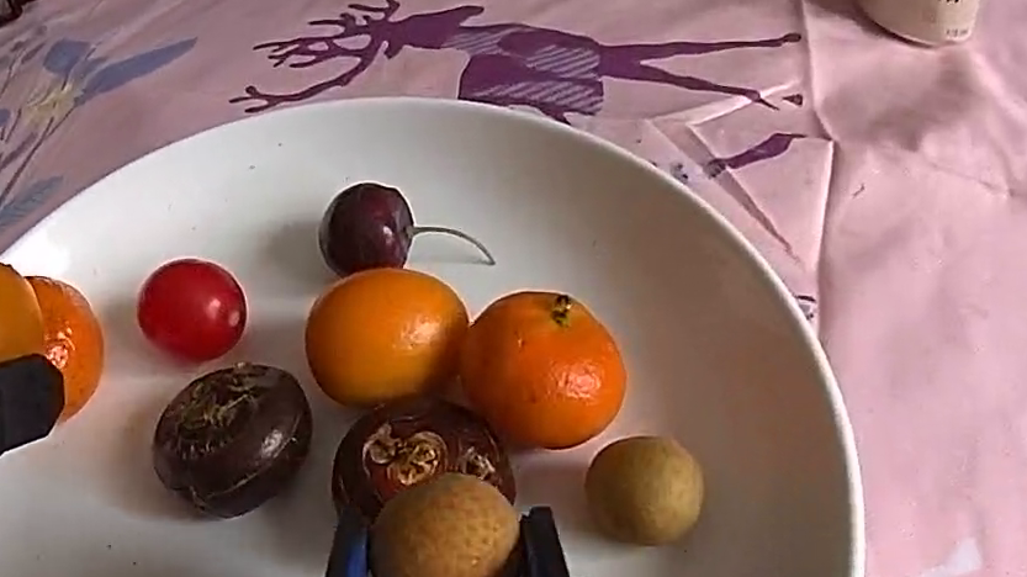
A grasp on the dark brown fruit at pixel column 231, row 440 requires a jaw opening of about 40 millimetres.
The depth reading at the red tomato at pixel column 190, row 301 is 200 millimetres.
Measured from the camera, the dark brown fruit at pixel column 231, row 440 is 171 millimetres away.
